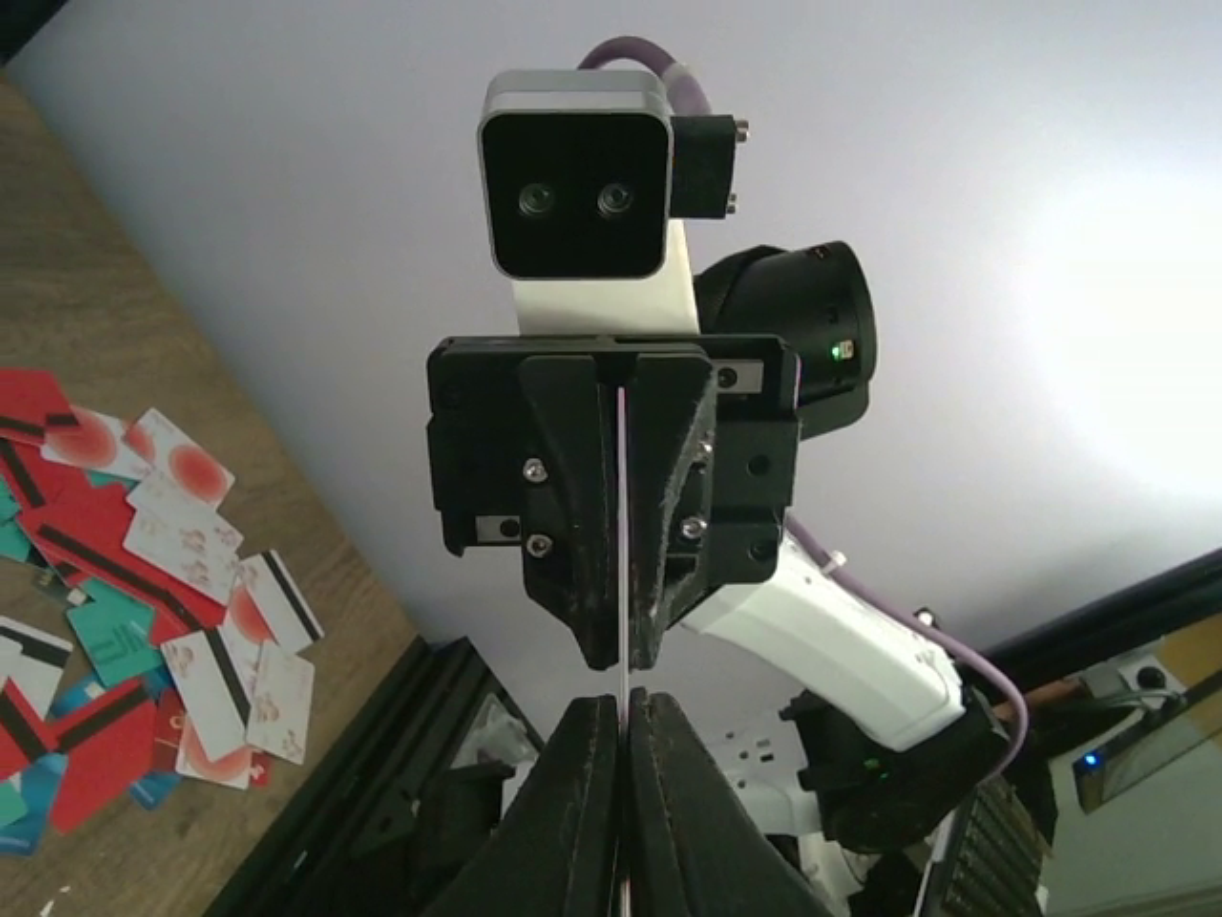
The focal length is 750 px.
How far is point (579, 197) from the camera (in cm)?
17.2
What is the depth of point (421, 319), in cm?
73.1
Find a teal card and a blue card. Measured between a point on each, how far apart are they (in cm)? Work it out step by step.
Teal card: at (111, 625), depth ≈ 47.9 cm
Blue card: at (41, 782), depth ≈ 40.0 cm
Offset across the image ≈ 6.9 cm
Depth offset = 47.9 - 40.0 = 7.9 cm
Straight-line distance = √(offset across the image² + depth offset²) = √(6.9² + 7.9²) = 10.5 cm
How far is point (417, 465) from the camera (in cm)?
77.2
